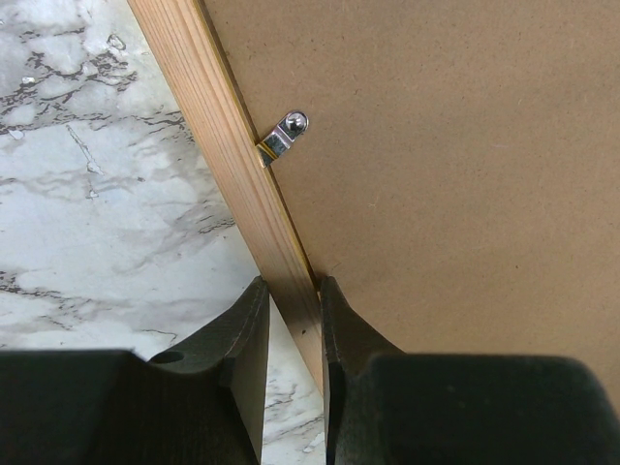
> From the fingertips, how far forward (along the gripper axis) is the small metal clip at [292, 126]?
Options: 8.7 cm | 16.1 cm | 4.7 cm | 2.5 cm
2.5 cm
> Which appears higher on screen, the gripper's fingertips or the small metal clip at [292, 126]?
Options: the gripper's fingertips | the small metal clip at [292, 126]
the small metal clip at [292, 126]
